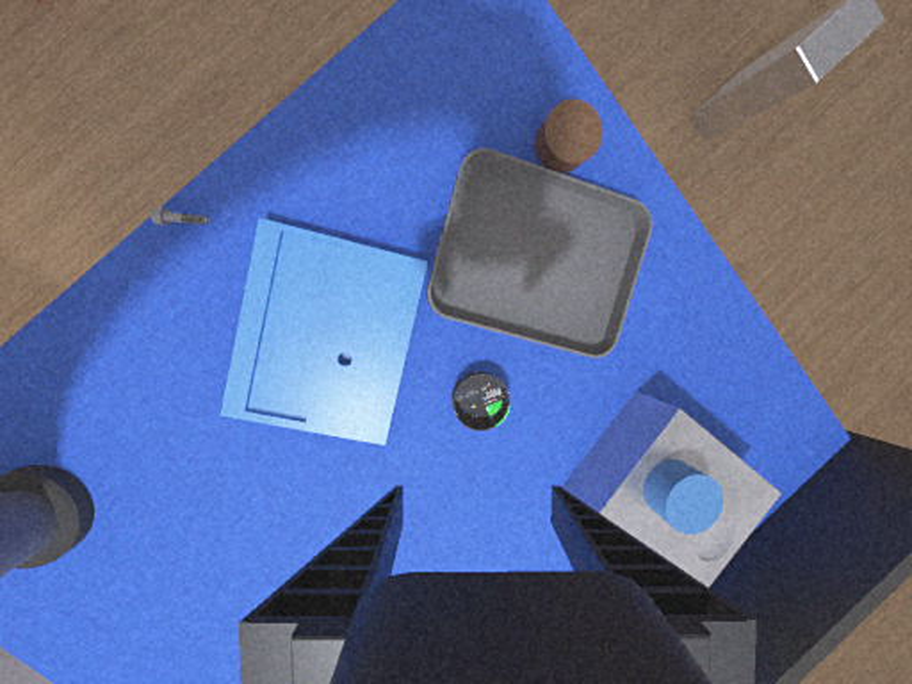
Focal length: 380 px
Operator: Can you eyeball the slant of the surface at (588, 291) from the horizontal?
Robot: 0°
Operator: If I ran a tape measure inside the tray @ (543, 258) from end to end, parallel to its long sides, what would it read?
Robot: 19.2cm
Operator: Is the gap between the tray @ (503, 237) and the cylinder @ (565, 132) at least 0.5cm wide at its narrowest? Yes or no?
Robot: yes
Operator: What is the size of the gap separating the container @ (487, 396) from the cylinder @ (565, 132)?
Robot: 21.1cm
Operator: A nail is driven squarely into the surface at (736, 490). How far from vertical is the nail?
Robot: 0°
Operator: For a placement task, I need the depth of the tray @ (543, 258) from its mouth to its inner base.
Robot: 2.3cm
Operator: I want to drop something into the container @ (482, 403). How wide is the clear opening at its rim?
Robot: 5.4cm
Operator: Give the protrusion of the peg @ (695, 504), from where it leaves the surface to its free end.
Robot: 3.1cm
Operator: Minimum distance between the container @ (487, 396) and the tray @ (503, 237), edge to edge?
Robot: 4.2cm
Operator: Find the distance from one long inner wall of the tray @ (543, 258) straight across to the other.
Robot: 15.3cm
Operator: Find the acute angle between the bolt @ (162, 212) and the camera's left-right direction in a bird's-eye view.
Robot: 4°
